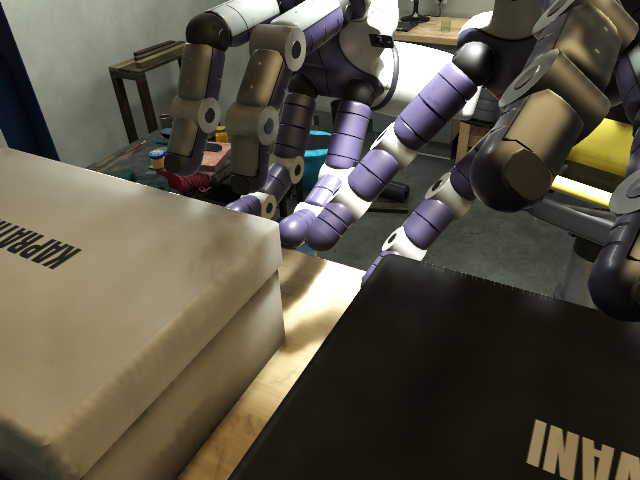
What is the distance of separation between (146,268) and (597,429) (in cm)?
26.3

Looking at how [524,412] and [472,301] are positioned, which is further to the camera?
[472,301]

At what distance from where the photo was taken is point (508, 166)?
149 mm

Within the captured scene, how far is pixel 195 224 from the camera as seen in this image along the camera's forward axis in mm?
362

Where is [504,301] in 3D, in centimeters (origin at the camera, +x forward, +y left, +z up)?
(28.4, -10.5, -3.5)

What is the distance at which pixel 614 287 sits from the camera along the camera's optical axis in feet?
0.539

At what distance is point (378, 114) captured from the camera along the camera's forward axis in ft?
12.114

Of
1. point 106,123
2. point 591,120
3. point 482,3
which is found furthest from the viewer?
point 482,3

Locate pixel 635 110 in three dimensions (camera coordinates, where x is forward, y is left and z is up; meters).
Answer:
(0.227, -0.144, 0.059)

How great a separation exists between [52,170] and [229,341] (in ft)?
0.787

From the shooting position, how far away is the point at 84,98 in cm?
298.4

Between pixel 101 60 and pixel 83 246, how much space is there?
3.116m

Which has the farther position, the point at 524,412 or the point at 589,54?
the point at 524,412

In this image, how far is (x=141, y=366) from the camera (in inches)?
10.37

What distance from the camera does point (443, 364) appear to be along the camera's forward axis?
249 mm

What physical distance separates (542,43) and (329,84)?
305 millimetres

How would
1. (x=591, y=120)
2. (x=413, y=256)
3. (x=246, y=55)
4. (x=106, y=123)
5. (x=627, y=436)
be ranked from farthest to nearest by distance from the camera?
(x=246, y=55), (x=106, y=123), (x=413, y=256), (x=627, y=436), (x=591, y=120)

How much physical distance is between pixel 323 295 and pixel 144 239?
0.184m

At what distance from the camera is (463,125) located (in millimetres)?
3402

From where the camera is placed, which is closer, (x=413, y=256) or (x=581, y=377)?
(x=581, y=377)

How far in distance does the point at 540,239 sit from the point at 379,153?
107.89 inches

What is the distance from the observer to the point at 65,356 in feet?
0.862

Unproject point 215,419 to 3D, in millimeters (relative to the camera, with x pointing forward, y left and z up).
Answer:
(355, 74, -128)
